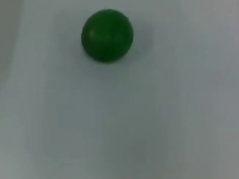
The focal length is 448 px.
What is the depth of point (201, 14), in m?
0.417
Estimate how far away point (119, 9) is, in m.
0.419
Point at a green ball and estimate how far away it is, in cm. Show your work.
Pixel: (107, 35)
Endpoints: (107, 9), (107, 62)
Size in pixels = 62 − 9 = 53 px
True size ≈ 4.4 cm
Depth = focal length × true size / size in pixels = 448 × 4.4 / 53 = 37.2 cm
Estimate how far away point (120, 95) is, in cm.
39.6
